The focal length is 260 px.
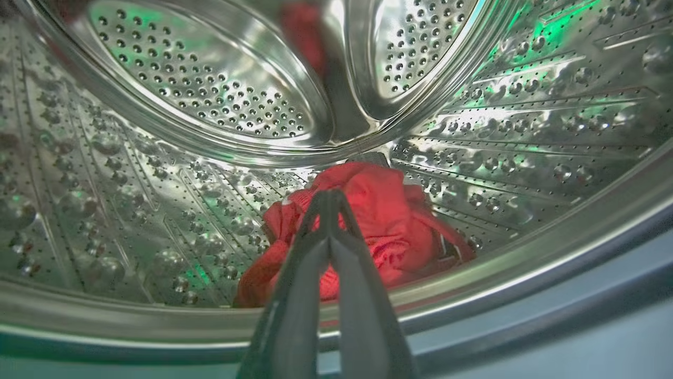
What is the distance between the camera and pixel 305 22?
1.024ft

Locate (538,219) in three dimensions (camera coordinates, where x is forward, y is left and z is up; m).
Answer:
(0.237, -0.191, -0.035)

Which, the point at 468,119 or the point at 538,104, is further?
the point at 468,119

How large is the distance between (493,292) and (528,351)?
0.110 ft

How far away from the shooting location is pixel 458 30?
0.34 m

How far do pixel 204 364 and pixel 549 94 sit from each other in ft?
1.25

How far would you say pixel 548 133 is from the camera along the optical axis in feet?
0.85

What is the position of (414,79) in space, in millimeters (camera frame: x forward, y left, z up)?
(382, -118, 153)

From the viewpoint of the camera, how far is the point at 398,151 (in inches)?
15.48

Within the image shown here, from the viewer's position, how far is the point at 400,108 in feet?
1.32

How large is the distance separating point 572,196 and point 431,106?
215 mm

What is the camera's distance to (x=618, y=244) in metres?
0.12

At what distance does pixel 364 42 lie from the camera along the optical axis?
1.112ft

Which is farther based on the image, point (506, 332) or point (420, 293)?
point (420, 293)

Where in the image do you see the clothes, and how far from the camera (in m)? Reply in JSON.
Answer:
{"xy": [389, 220], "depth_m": 0.238}

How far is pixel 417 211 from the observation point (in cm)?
25.4

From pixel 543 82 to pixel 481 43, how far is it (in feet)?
0.34

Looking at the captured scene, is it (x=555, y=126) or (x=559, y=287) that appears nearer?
(x=559, y=287)
